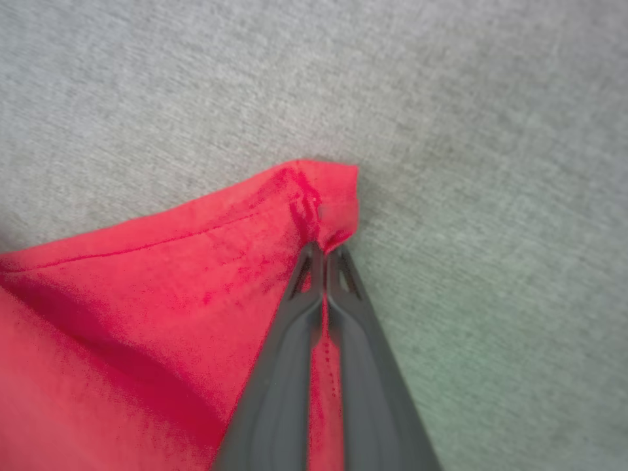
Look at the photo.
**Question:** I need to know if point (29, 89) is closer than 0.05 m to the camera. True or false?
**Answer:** False

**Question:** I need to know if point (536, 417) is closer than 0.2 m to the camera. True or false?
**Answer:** True

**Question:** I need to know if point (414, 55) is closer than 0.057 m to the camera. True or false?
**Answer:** False

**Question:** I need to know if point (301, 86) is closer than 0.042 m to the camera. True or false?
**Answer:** False

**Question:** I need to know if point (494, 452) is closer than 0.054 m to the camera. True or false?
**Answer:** False

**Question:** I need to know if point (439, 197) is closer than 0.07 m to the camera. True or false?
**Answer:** False

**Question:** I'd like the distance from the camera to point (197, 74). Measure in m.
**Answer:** 0.099 m

